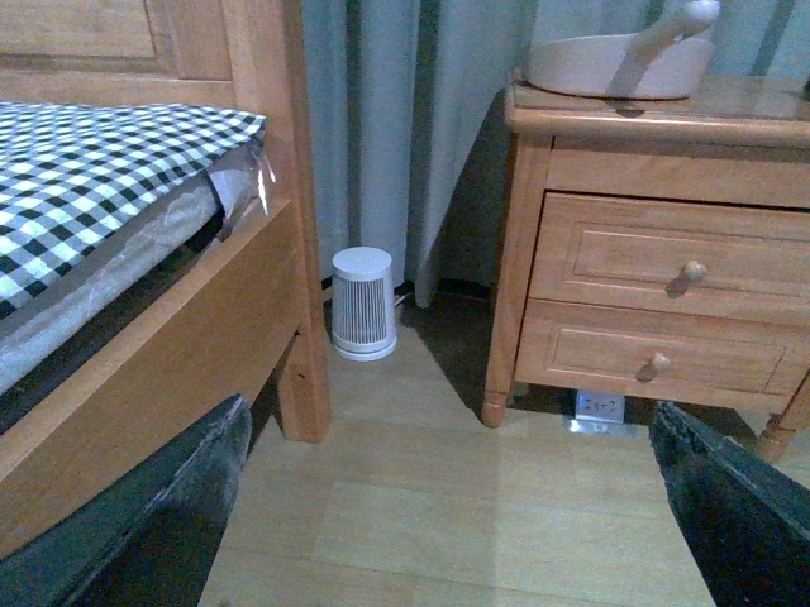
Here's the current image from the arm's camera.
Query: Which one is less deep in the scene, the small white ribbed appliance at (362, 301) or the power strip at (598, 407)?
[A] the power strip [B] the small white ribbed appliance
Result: A
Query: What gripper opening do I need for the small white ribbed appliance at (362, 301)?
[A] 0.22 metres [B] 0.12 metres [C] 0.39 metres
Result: B
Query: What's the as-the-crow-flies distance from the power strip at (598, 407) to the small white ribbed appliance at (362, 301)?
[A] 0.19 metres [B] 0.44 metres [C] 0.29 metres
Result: B
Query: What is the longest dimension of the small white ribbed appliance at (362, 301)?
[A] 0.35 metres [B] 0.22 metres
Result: B
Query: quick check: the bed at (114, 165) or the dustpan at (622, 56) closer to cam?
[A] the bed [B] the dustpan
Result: A
